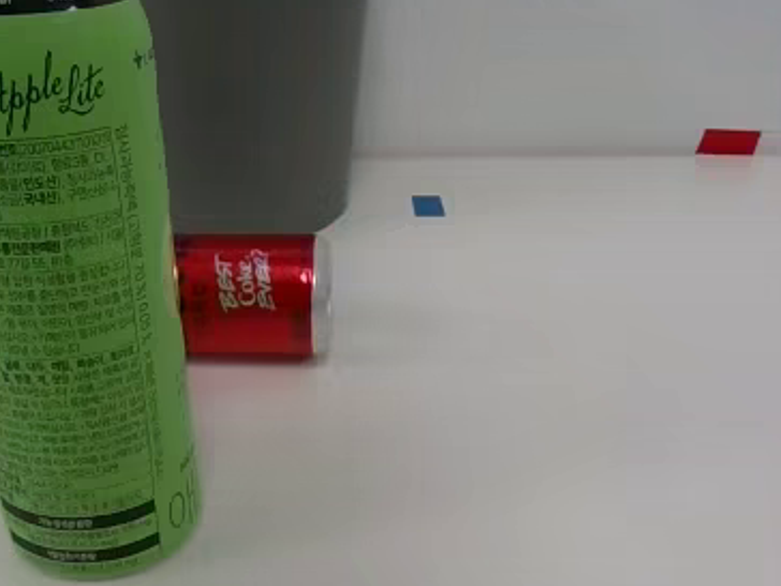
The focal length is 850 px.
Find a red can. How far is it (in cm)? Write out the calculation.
Location: (226, 295)
Edge pixels: (253, 237), (253, 357)
Size in the image = 357 - 237 = 120 px
True size: about 5.1 cm
Depth = focal length * true size / size in the image = 850 * 5.1 / 120 = 36.1 cm
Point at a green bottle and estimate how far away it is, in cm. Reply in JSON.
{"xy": [22, 99], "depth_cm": 18.0}
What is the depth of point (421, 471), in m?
0.310
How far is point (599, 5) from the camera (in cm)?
56.9
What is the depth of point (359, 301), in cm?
42.6
